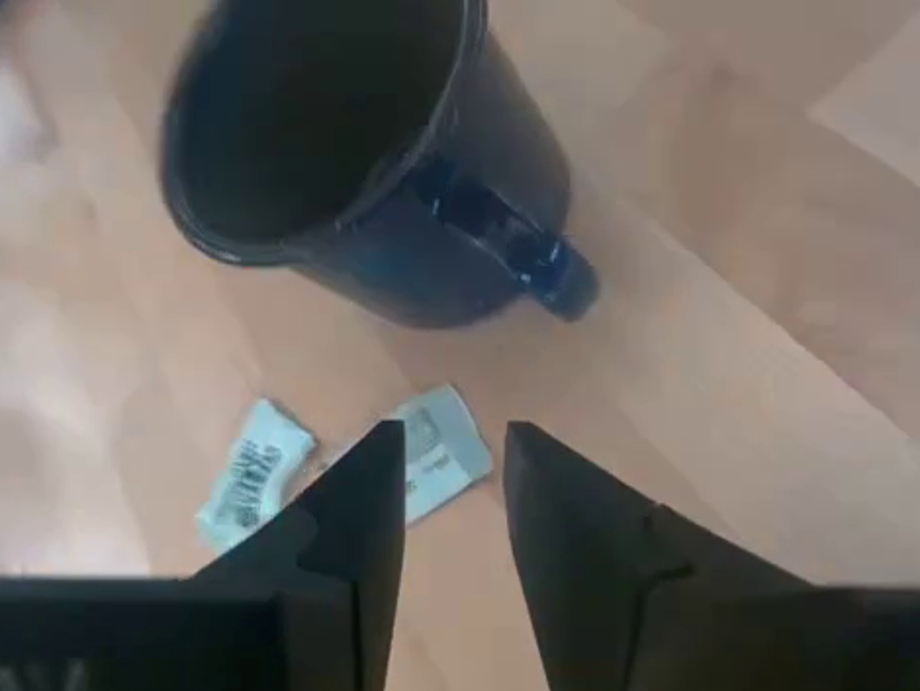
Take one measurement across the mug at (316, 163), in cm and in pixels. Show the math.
Actual size ≈ 12.2 cm
Edge pixels: (161, 163), (564, 163)
Size in pixels = 564 − 161 = 403 px
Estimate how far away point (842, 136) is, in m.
0.172
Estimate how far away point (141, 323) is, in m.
0.319
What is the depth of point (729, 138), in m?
0.188
